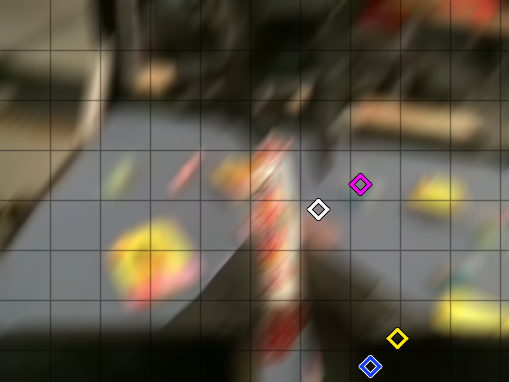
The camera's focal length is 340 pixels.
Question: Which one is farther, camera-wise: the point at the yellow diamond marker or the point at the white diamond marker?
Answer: The point at the white diamond marker.

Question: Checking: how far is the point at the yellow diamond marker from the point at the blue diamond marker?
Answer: 1.1 centimeters.

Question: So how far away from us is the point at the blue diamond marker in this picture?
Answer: 5.6 centimeters.

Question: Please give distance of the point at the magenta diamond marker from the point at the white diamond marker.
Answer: 8.9 centimeters.

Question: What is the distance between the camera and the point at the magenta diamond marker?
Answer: 51.2 centimeters.

